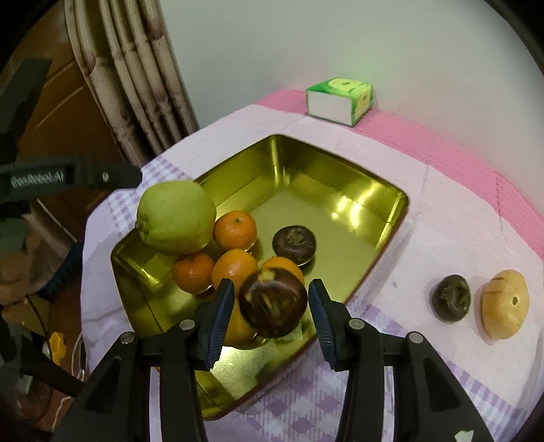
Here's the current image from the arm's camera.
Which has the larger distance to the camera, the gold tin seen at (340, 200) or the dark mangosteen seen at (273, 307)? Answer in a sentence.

Between the dark mangosteen seen at (273, 307) and the gold tin seen at (340, 200), the one that lies farther from the camera is the gold tin.

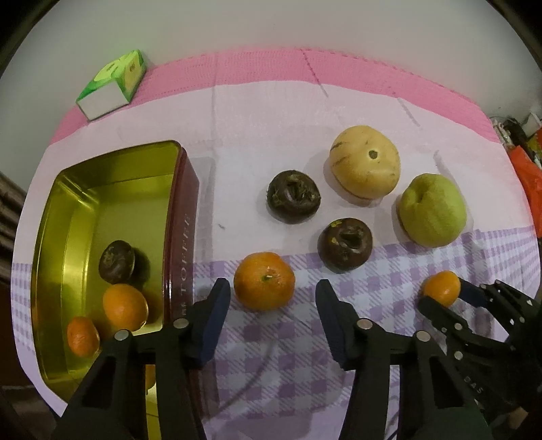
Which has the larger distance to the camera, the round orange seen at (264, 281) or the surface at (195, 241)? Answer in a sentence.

Between the surface at (195, 241) and the round orange seen at (264, 281), the one that lies farther from the camera is the surface at (195, 241).

